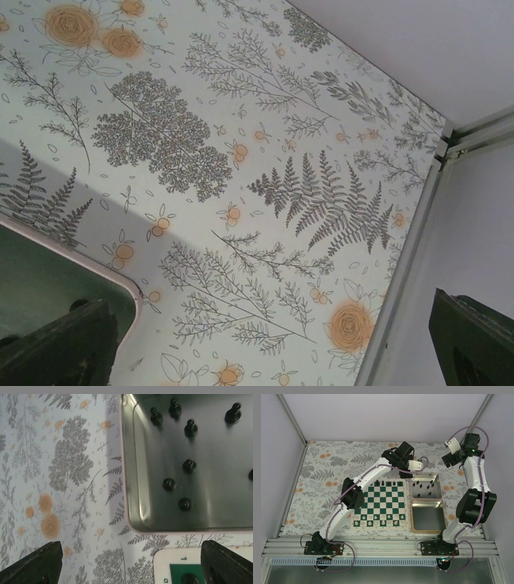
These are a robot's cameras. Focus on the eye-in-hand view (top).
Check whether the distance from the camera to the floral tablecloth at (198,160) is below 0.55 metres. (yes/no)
Yes
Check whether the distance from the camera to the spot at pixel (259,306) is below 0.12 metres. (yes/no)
No
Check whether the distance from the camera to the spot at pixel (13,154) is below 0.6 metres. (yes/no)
Yes
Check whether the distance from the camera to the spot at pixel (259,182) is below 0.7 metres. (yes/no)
Yes
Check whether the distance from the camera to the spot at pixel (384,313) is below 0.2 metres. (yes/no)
No
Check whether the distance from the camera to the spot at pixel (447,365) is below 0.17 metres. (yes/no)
Yes
